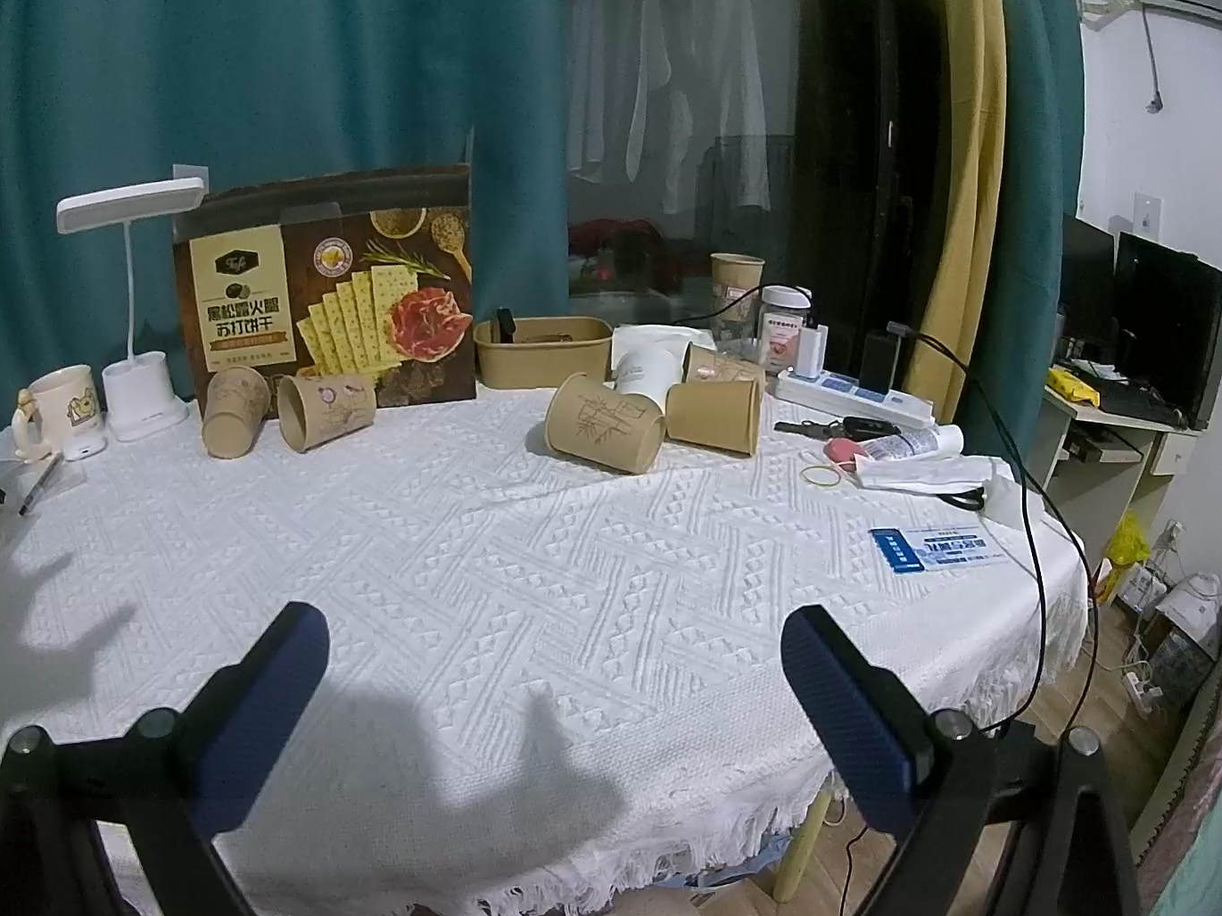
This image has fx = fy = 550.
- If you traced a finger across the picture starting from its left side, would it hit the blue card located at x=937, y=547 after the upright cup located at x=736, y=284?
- yes
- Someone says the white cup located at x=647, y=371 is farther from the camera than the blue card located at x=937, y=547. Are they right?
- yes
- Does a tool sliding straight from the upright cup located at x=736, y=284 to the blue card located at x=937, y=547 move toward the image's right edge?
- yes
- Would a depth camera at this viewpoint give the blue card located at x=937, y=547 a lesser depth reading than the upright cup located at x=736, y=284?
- yes
